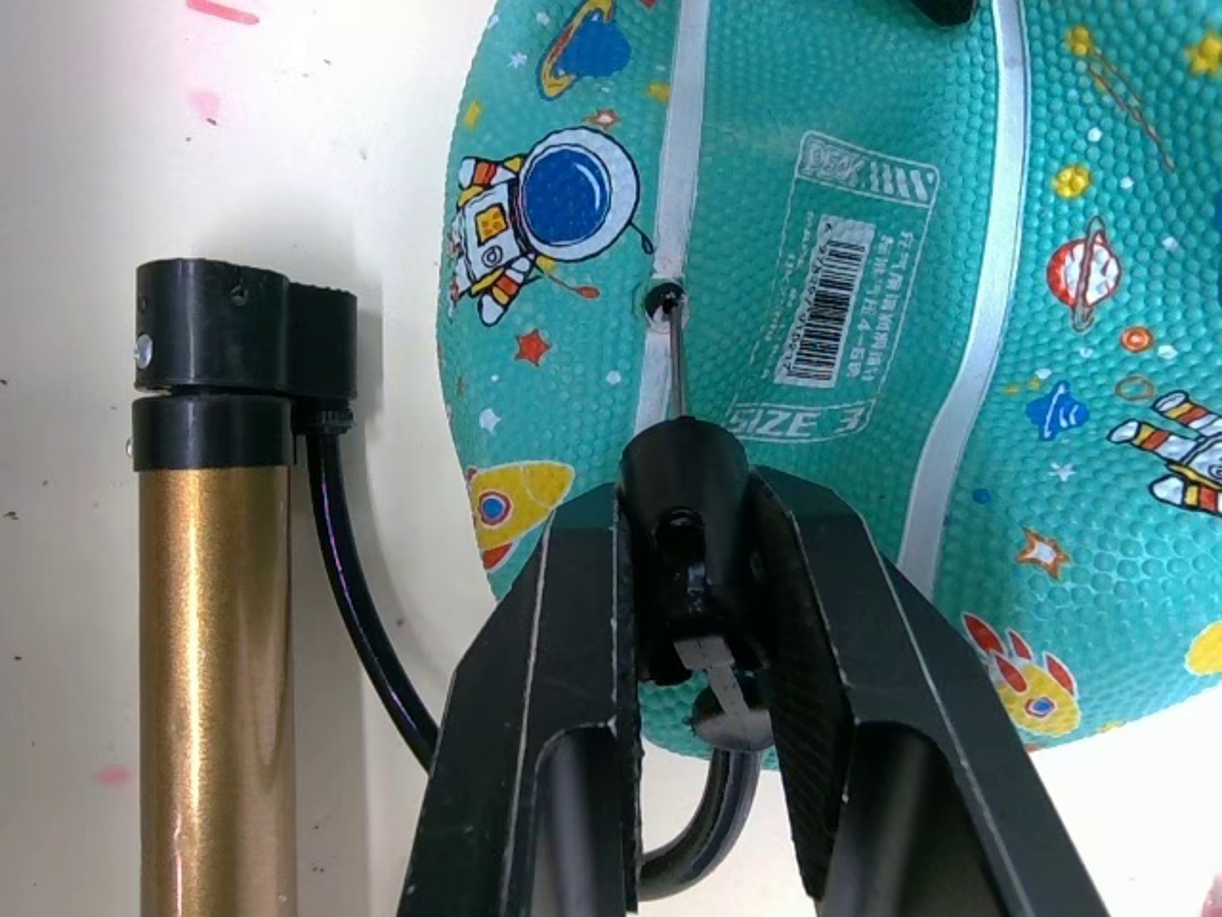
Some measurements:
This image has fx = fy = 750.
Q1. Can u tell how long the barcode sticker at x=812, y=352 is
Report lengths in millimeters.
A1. 29 mm

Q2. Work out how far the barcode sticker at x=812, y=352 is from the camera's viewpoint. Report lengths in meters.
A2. 0.125 m

